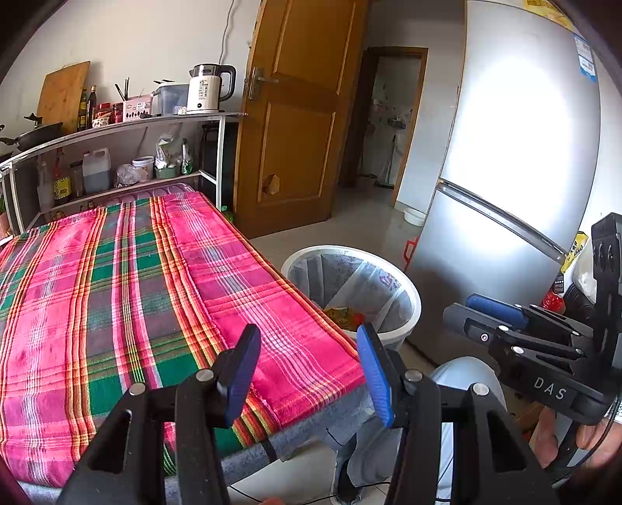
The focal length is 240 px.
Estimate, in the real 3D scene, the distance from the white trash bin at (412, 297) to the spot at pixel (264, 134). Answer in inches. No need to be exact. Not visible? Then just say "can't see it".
43 inches
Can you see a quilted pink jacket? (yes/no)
No.
